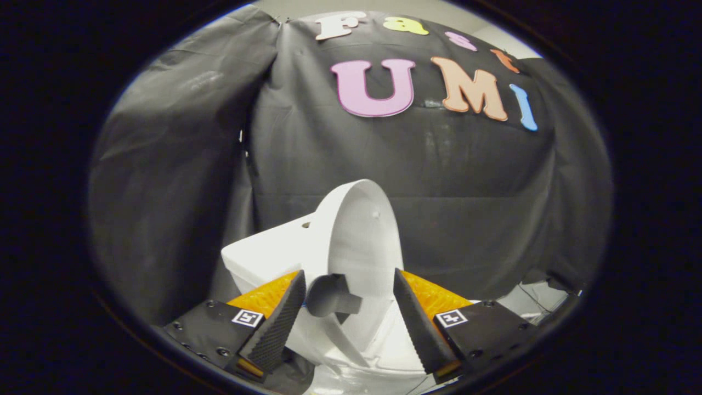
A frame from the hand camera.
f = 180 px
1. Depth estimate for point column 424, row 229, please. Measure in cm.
62.3cm.
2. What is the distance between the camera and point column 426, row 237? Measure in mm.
628mm.
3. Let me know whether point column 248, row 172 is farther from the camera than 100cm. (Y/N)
N.
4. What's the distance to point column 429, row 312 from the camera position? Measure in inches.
3.1in.
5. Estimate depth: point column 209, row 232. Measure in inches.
15.1in.
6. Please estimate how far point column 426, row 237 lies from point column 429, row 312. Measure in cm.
59.7cm.
